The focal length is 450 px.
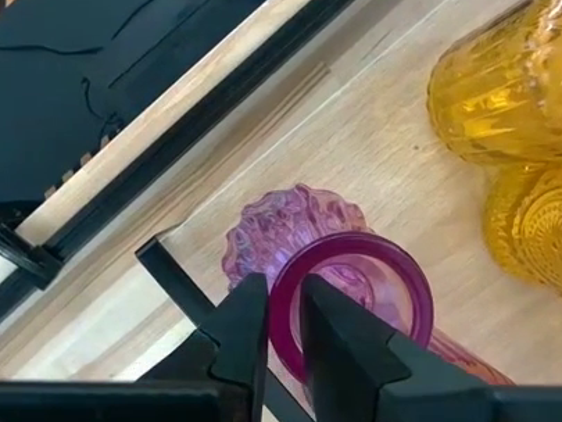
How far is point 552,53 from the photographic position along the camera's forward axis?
0.463 ft

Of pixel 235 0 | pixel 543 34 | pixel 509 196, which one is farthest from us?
pixel 235 0

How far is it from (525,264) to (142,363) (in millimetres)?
282

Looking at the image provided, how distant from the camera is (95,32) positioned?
107.4 centimetres

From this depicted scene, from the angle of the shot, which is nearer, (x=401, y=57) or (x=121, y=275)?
(x=401, y=57)

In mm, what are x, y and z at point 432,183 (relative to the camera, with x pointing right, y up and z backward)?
(70, 13, -216)

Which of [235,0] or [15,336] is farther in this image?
[235,0]

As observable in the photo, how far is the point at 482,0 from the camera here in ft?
0.70

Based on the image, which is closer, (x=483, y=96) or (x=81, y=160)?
(x=483, y=96)

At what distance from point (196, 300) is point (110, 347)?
0.21 m

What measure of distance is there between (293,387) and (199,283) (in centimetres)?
6.2

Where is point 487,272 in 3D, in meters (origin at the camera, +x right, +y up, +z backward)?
(0.097, -0.029, -0.219)

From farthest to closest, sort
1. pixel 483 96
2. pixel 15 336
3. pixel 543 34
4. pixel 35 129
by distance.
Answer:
pixel 35 129 > pixel 15 336 > pixel 483 96 > pixel 543 34

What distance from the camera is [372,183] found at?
214mm

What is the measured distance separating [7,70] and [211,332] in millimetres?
1256

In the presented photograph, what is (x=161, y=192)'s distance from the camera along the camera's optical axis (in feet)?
1.14

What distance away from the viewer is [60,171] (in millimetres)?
1086

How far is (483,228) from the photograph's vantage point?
22.0cm

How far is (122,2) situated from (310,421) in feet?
3.75

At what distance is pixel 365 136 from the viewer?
215 millimetres

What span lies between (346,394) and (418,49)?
7.27 inches

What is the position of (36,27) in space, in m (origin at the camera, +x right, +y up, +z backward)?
(-0.606, 0.456, -1.068)

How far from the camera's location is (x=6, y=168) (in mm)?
1076
